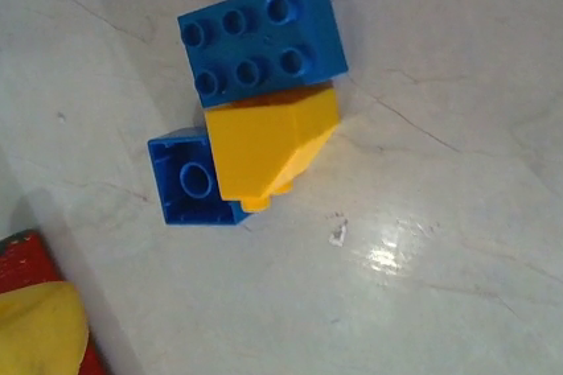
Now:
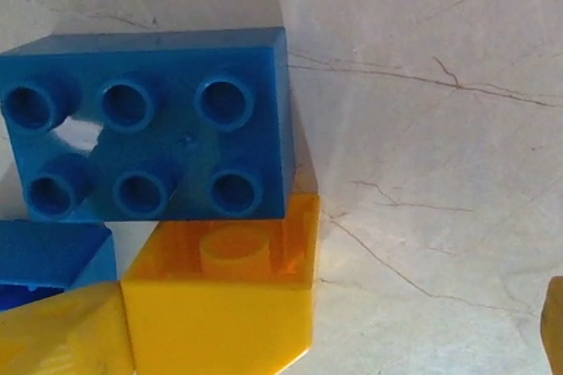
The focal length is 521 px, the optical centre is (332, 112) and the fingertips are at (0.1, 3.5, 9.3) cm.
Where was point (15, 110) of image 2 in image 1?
[187, 38]
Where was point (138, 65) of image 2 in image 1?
[241, 4]
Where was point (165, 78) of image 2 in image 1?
[251, 5]
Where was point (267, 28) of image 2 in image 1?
out of view
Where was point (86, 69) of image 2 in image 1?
[216, 10]
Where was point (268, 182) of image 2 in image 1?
[311, 55]
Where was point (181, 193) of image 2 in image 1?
[267, 71]
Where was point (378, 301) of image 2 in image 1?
[423, 161]
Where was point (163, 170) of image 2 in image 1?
[256, 59]
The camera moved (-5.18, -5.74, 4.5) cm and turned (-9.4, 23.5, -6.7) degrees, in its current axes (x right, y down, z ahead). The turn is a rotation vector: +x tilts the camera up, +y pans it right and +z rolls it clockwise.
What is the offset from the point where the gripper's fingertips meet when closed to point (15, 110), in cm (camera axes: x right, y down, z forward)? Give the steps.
In image 1: (187, 38)
Lens distortion: small
With the camera's turn undone = (187, 38) rotated by (9.4, -23.5, 6.7) degrees = (-86, -120)
Shift in y = -120 - 110 = -230 px
Pixels from centre = -120 - 112 = -232 px
Depth = (focal length * move down - pixels from centre * move ahead) / shift = (521 * (-5.74) - (-232) * 4.5) / (-230) = (-2990.54 - (-1044)) / (-230) = -1946.54 / (-230) = 8.5 cm
Right of the camera = (x - centre x) * depth / focal length = (15 - 332) * 8.5 / 521 = -5.2 cm
Down from the camera = (y - centre y) * depth / focal length = (110 - 112) * 8.5 / 521 = 0.0 cm
From the fingertips = (right, down, depth) - fingertips = (-5.2, 0.0, 8.5) - (0.1, 3.5, 9.3) = (-5.3, -3.5, -0.8) cm
Between the fingers? no
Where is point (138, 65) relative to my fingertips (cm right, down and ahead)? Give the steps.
In image 1: (241, 4)
Lens distortion: small
With the camera's turn undone = (241, 4) rotated by (9.4, -23.5, 6.7) degrees = (-1, -146)
Shift in y = -146 - 65 = -211 px
Pixels from centre = -146 - 112 = -258 px
Depth = (focal length * move down - pixels from centre * move ahead) / shift = (521 * (-5.74) - (-258) * 4.5) / (-211) = (-2990.54 - (-1161)) / (-211) = -1829.54 / (-211) = 8.7 cm
Right of the camera = (x - centre x) * depth / focal length = (138 - 332) * 8.7 / 521 = -3.2 cm
Down from the camera = (y - centre y) * depth / focal length = (65 - 112) * 8.7 / 521 = -0.8 cm
From the fingertips = (right, down, depth) - fingertips = (-3.2, -0.8, 8.7) - (0.1, 3.5, 9.3) = (-3.3, -4.3, -0.6) cm
Between the fingers? no
